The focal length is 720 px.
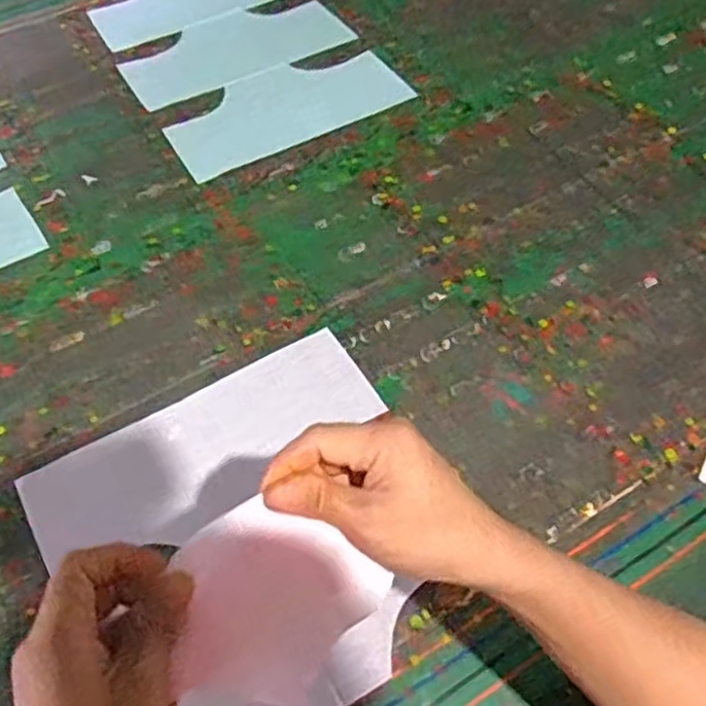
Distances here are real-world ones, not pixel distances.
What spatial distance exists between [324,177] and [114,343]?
1.014ft

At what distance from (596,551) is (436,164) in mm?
474

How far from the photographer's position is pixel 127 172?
2.804ft

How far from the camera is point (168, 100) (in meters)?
0.94

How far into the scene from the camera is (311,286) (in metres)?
0.75

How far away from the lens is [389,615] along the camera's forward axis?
1.812ft

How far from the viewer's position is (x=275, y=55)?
39.16 inches

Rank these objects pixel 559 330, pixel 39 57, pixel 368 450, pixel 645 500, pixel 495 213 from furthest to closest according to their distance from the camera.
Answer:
pixel 39 57, pixel 495 213, pixel 559 330, pixel 645 500, pixel 368 450

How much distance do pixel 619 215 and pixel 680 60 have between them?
284 millimetres

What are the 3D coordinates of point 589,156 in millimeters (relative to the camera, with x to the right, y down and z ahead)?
(281, -233, 864)

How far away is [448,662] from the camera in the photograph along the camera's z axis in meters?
0.55

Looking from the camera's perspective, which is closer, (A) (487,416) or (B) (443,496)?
(B) (443,496)

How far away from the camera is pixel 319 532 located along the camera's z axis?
37.1cm

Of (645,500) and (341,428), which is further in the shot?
(645,500)

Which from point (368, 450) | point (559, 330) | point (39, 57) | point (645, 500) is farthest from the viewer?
point (39, 57)

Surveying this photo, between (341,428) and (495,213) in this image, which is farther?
(495,213)

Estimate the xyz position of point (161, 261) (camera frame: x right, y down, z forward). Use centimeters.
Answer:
(-20.5, -9.7, 77.1)

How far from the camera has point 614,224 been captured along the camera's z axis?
797mm

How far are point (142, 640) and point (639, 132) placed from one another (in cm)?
82.4

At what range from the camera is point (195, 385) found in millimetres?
688

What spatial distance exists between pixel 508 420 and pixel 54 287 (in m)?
0.48

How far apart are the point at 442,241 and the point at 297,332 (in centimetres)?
19.3

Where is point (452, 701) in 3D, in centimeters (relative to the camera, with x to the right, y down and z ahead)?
(7.3, 25.8, 53.5)
